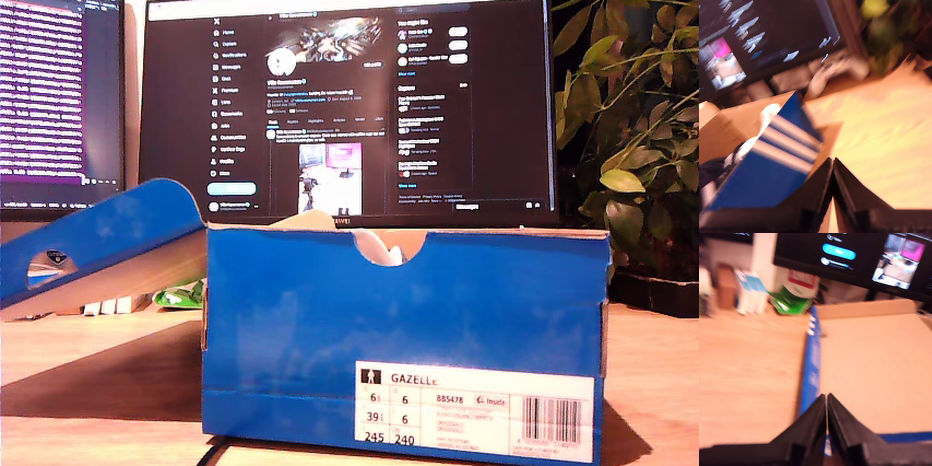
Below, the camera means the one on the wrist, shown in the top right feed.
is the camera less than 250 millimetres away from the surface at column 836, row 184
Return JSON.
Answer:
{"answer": true}
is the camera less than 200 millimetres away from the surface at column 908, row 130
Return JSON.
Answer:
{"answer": false}
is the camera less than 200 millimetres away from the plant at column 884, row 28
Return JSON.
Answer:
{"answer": false}
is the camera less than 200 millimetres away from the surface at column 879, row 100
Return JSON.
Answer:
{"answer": false}
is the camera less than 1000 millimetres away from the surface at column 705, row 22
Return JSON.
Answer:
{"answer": true}
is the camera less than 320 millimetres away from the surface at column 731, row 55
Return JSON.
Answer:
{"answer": false}
